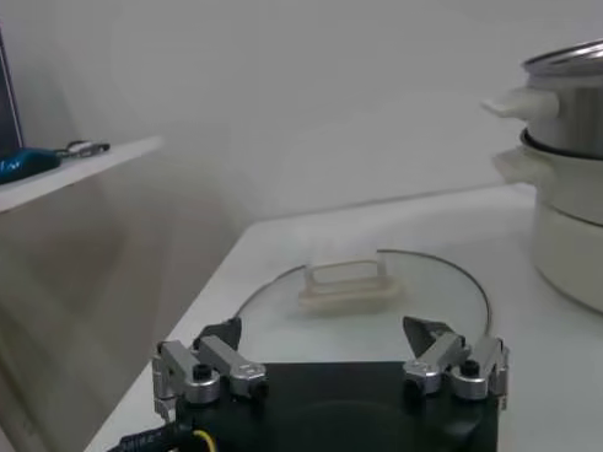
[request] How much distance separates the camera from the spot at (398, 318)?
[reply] 41.6 centimetres
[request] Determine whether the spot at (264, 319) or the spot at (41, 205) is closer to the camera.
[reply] the spot at (264, 319)
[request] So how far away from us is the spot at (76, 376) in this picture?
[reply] 107.4 centimetres
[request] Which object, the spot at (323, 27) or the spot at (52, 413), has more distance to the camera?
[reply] the spot at (52, 413)
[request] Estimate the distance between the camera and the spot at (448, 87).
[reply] 67.6 centimetres
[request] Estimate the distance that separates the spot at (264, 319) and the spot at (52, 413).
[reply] 104.8 centimetres
